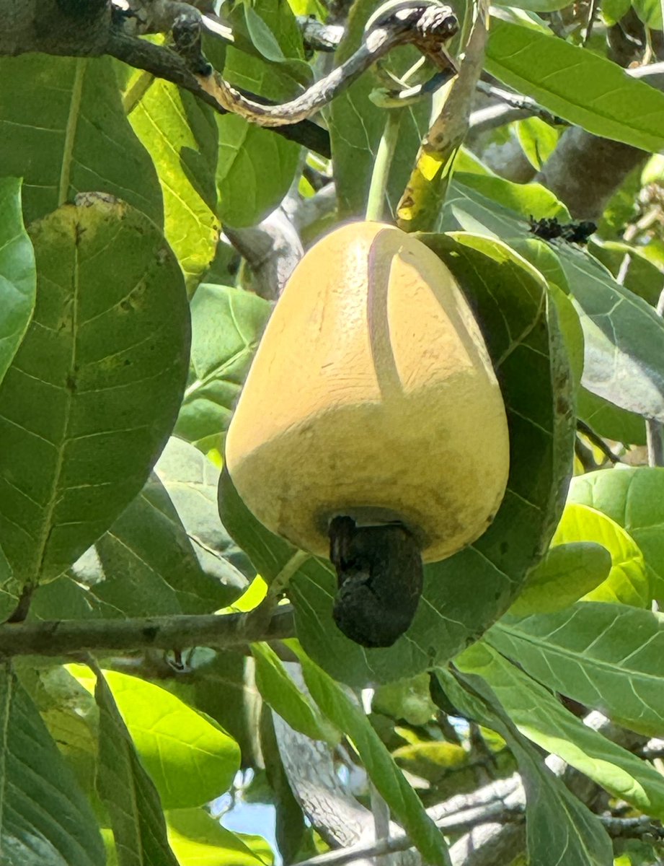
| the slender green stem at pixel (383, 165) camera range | 465 mm. |
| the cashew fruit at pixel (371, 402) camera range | 395 mm. |
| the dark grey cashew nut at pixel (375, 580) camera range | 412 mm. |
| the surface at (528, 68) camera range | 592 mm. |
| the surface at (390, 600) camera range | 413 mm. |
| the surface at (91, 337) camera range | 506 mm. |
